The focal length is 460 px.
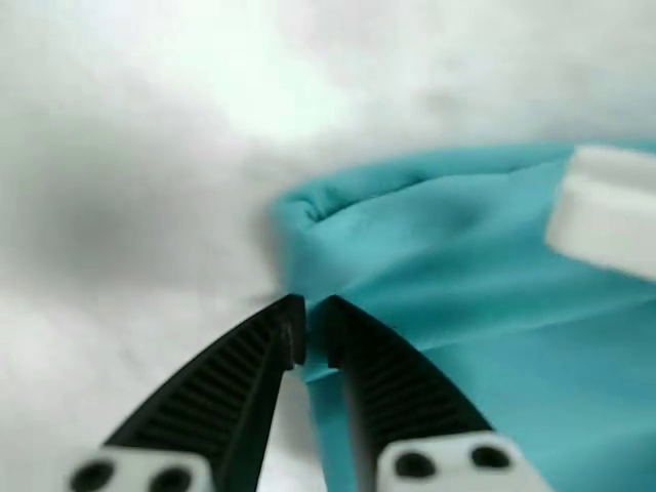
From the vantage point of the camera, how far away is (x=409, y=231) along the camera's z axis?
11.2 centimetres

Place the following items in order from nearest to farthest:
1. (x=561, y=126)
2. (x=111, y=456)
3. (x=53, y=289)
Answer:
(x=111, y=456), (x=561, y=126), (x=53, y=289)

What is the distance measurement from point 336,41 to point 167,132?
41mm

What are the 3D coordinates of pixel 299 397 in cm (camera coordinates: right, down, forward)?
(-0.9, 4.6, 14.2)

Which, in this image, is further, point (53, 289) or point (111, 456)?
point (53, 289)

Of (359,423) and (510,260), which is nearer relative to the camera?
(359,423)

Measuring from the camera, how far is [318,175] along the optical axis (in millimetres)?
107

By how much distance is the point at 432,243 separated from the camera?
115 mm

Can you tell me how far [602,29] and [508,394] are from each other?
0.318ft

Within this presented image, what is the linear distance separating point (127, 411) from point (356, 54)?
0.416 ft

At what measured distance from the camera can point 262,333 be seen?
113mm

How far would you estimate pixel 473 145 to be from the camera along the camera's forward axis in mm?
104

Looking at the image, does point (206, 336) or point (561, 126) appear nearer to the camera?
point (561, 126)

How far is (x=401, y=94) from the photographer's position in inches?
3.87

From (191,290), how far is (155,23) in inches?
2.53

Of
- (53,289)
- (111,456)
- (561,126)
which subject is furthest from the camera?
(53,289)

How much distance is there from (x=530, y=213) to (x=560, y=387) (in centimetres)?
5.9

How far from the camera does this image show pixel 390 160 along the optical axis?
0.346 feet

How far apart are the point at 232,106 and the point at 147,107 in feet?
0.060

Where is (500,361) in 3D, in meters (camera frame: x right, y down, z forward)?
(0.049, 0.033, 0.132)

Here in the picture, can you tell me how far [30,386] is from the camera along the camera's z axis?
0.469ft

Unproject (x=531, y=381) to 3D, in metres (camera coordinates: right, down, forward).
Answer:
(0.059, 0.039, 0.135)

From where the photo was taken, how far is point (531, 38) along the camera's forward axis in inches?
3.63
